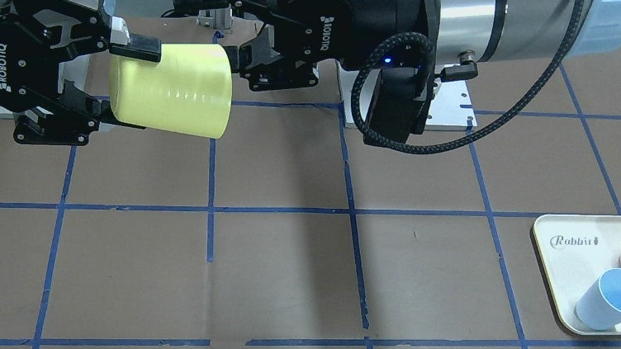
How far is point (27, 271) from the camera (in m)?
0.900
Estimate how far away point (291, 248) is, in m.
0.940
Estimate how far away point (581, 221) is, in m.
0.987
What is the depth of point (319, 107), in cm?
109.3
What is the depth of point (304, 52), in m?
0.434
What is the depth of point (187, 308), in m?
0.875
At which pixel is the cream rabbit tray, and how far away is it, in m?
(574, 251), 0.954 m
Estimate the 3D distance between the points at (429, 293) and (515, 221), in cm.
22.0
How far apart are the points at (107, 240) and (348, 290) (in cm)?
39.7
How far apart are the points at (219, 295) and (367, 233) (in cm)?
27.2
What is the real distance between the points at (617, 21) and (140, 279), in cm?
69.1
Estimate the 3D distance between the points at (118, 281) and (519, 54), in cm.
65.6
